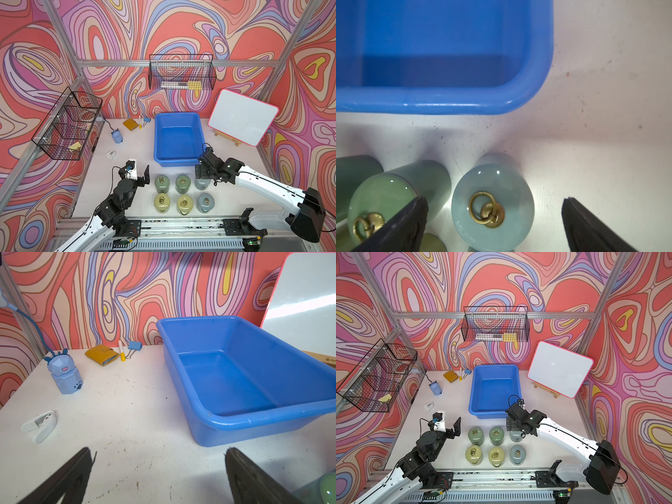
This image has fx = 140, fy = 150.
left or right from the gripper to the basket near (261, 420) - Right
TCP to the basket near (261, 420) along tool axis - 8cm
